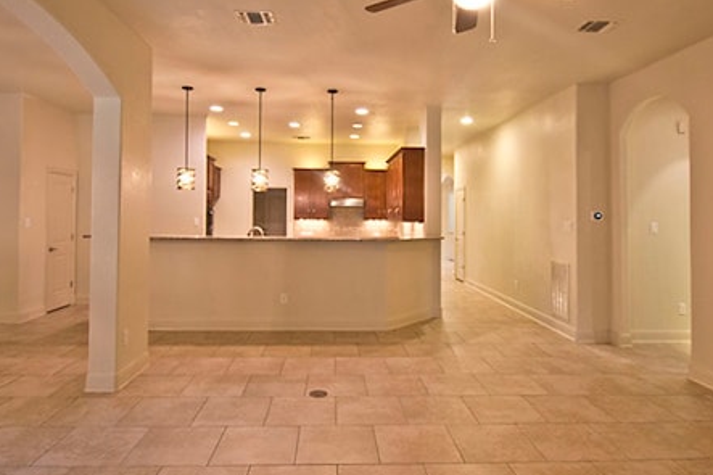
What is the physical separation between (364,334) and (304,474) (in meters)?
3.07

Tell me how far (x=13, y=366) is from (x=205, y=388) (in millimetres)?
2026

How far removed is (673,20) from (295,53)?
10.3 ft

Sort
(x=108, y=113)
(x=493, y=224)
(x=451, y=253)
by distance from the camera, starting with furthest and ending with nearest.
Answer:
(x=451, y=253)
(x=493, y=224)
(x=108, y=113)

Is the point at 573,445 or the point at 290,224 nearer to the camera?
the point at 573,445

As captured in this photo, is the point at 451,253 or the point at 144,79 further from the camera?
the point at 451,253

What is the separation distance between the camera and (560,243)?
228 inches

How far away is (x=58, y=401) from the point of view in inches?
141

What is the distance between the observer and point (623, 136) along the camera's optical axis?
16.8 ft

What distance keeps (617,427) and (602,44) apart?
3.17 meters

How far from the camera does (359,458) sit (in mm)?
2821

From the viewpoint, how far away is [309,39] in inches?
154

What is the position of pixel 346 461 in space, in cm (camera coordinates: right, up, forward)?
(-6, -131, 278)

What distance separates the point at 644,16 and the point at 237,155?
25.7ft

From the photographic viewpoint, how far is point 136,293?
4.06m

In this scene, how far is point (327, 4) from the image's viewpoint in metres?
3.23

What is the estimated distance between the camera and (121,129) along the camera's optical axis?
3.70 m

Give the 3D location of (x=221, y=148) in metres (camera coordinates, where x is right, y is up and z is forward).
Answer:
(-2.89, 1.91, 9.65)

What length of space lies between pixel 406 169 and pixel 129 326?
453 centimetres

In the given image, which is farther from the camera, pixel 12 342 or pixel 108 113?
pixel 12 342

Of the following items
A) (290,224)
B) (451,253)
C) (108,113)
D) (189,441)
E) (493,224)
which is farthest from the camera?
(451,253)

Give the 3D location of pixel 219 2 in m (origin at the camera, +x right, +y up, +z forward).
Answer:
(-0.99, 1.71, 3.22)

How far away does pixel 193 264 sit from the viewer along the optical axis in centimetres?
572
